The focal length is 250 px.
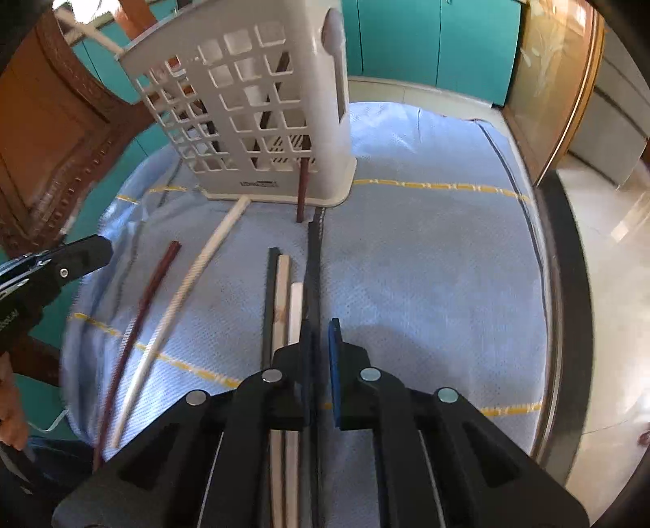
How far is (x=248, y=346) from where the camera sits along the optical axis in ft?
0.440

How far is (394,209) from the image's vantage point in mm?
165

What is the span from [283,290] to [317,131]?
0.305 ft

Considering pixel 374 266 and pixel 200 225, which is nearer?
pixel 374 266

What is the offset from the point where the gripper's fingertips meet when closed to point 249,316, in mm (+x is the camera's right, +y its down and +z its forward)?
(-45, -5, 14)

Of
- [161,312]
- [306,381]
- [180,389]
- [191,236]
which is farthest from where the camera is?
[191,236]

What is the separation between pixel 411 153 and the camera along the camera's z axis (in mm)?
188

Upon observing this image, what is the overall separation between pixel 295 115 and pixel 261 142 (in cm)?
2.8

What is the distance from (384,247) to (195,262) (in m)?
0.130

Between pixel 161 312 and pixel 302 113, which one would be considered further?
pixel 161 312

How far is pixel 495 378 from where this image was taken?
103 mm

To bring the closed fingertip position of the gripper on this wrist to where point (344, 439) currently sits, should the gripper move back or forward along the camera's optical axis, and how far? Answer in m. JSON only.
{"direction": "back", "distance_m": 0.027}

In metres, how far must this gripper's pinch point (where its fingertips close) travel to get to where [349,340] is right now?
0.014

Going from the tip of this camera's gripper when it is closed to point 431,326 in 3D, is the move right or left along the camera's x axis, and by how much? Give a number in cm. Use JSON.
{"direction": "right", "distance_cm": 5.8}

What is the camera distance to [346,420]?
0.063m

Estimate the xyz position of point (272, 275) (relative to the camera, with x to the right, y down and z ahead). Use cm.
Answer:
(-3.1, 0.8, 15.3)

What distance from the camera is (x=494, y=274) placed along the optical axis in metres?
0.131

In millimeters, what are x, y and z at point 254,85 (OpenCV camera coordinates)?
(-34, -89, 99)

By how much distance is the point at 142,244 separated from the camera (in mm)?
183

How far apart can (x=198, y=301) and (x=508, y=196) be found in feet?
0.802

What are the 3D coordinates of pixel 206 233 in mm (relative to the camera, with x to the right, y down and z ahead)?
(-90, -24, 179)

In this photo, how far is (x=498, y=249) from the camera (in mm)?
138

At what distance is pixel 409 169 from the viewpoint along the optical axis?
0.181 m

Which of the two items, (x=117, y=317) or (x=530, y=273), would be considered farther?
(x=117, y=317)

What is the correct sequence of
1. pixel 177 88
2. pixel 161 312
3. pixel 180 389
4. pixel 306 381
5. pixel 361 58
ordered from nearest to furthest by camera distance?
pixel 306 381
pixel 177 88
pixel 180 389
pixel 161 312
pixel 361 58

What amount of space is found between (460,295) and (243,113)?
0.160 meters

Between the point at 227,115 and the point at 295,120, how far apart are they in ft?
0.133
